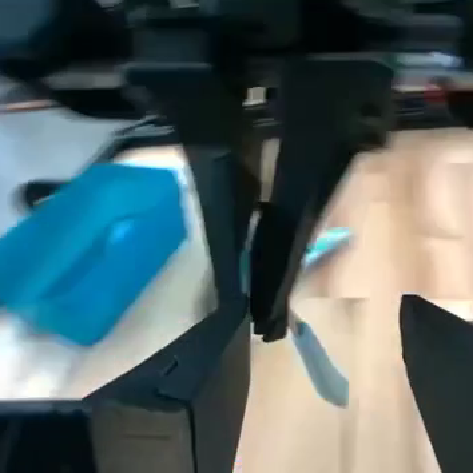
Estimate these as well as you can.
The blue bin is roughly eighteen centimetres across.
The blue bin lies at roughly forty-five centimetres from the camera.
